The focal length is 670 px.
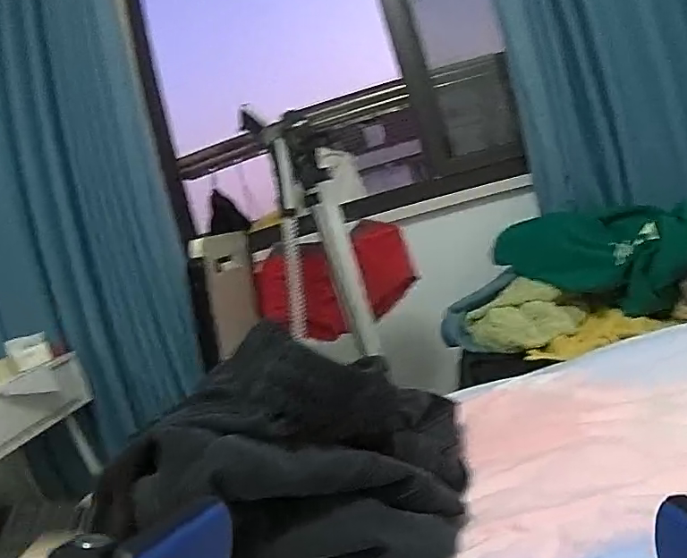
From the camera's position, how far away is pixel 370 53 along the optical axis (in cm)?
215.0

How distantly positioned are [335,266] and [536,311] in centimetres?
58.0

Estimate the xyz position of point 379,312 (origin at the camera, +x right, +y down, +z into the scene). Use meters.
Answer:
(0.090, 0.083, 1.673)

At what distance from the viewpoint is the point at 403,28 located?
209.2 centimetres

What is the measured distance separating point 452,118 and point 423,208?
0.333m

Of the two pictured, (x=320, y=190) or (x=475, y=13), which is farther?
(x=475, y=13)

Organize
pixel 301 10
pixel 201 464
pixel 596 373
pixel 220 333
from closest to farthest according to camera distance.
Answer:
pixel 201 464, pixel 596 373, pixel 220 333, pixel 301 10

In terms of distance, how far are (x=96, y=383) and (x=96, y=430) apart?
0.558 ft

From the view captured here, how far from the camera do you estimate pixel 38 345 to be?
2041mm

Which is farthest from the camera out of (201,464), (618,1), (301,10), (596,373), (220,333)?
(301,10)

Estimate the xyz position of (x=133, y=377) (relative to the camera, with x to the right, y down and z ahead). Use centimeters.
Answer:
(-70.5, 31.1, 213.9)

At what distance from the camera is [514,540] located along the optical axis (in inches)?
18.77

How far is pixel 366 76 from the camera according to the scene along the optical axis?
85.22 inches

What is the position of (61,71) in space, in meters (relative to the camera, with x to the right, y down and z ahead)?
(-0.997, -0.733, 2.114)

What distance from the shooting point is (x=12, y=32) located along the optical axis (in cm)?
211.5

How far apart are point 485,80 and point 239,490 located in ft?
6.220

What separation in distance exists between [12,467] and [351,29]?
1.898 m

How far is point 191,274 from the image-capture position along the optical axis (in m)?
1.309

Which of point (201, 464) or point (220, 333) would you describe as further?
point (220, 333)

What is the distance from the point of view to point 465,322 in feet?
5.831

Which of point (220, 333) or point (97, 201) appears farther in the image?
point (97, 201)

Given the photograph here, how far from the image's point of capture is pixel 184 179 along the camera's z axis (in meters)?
2.334

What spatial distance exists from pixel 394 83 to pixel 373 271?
2.610 ft
